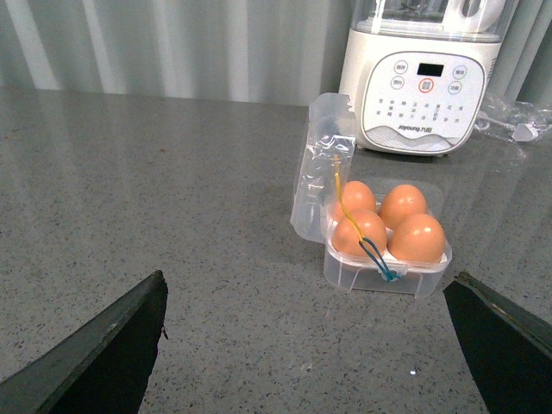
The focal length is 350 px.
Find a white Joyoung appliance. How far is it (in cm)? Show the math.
Position in the image: (420, 56)
Opposite edges: (341, 77), (489, 77)
Size in the image = 489 - 341 = 148 px
Real size ≈ 20.0 cm
Depth = focal length · real size / size in the image = 350 · 20.0 / 148 = 47.3 cm
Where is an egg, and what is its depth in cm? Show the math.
Position in the image: (418, 237)
Opposite edges: (393, 235), (444, 240)
Size in the image = √((444 - 393)² + (240 - 235)²) = 51 px
Real size ≈ 3.9 cm
Depth = focal length · real size / size in the image = 350 · 3.9 / 51 = 26.8 cm
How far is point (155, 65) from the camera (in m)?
0.744
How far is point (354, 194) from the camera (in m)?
0.309
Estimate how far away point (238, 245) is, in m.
0.332
